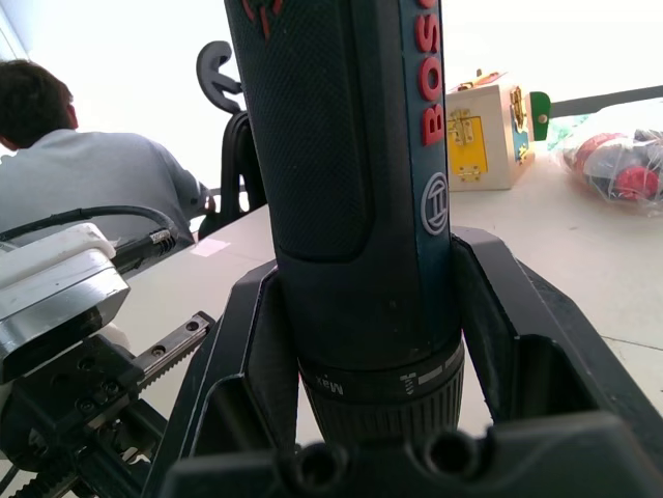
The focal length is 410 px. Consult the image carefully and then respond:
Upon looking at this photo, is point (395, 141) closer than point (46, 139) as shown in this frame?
Yes

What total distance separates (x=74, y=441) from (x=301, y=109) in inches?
5.47

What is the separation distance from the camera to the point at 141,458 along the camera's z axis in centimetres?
16.2

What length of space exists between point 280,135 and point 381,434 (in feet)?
0.208

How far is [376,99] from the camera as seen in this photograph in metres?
0.060

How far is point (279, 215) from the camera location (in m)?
0.074

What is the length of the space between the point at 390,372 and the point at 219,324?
0.111ft

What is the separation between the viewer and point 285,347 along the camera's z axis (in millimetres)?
81

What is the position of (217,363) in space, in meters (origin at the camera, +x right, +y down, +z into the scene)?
(-0.017, 0.017, 0.062)

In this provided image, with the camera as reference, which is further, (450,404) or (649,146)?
(649,146)

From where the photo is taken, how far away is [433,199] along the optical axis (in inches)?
2.77

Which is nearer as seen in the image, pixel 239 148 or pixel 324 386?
pixel 324 386

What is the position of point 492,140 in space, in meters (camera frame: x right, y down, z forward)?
(0.194, -0.128, 0.477)

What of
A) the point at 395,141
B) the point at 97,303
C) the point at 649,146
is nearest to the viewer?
the point at 395,141

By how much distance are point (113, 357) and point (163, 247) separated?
0.046 m

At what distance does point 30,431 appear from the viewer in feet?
0.450

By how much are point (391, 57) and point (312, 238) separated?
0.031m

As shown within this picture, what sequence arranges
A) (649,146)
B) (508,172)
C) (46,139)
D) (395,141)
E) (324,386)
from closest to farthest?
1. (395,141)
2. (324,386)
3. (649,146)
4. (508,172)
5. (46,139)

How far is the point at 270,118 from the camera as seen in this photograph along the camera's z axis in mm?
67

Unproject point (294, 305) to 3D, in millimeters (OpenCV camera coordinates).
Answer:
(-7, 11, 81)

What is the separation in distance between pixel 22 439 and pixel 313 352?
0.125 meters

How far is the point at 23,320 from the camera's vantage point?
105 millimetres

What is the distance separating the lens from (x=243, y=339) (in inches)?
2.54
